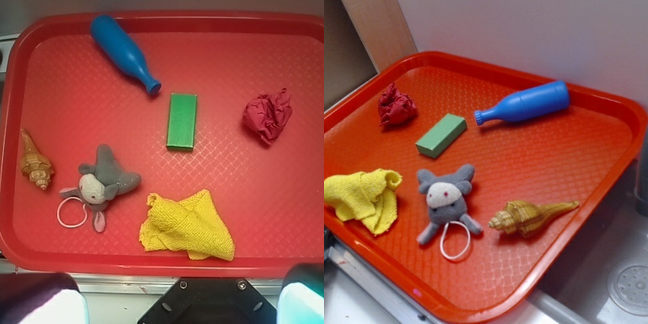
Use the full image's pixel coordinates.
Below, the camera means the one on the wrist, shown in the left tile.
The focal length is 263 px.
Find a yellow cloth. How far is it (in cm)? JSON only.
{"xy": [187, 224], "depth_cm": 25.0}
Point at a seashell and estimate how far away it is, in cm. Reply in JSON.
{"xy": [36, 161], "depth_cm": 27.4}
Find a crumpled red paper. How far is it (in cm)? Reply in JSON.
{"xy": [268, 116], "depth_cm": 27.2}
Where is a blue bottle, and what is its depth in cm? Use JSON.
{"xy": [124, 54], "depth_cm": 28.5}
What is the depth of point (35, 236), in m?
0.294
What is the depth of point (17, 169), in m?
0.300
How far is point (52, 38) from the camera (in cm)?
31.9
